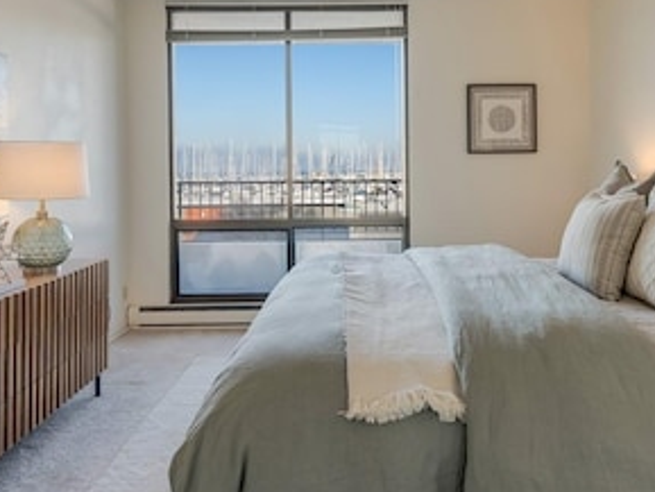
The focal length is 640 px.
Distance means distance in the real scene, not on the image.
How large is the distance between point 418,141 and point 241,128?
4.48ft

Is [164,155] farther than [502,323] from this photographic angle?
Yes

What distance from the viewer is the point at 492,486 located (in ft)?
4.57

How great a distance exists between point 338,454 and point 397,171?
360cm

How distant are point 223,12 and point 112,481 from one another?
3.33 m

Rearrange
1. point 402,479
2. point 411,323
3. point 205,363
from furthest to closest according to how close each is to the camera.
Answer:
point 205,363 → point 411,323 → point 402,479

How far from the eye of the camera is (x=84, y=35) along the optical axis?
4007 mm

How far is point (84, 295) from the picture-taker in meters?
3.28

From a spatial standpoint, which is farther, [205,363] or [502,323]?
[205,363]

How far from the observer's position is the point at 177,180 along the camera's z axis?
495 cm

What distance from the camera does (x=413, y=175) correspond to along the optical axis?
472 cm

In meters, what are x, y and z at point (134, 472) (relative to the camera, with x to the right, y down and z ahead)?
(-0.75, 0.87, 2.69)

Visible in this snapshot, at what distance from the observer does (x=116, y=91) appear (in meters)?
4.60

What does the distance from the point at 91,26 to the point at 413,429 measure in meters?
3.65

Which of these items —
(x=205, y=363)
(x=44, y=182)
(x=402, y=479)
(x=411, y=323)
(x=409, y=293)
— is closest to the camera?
(x=402, y=479)

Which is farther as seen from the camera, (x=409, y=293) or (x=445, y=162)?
(x=445, y=162)

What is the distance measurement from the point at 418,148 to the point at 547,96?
1.05m

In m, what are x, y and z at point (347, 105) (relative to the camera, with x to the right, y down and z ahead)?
(0.17, -1.10, 4.81)

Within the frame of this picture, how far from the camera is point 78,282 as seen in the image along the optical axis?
3.20 meters

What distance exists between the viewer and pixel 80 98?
3990 mm

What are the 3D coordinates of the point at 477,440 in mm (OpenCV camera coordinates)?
(326, 410, 1414)

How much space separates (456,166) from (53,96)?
2.75m

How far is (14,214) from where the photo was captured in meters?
3.26
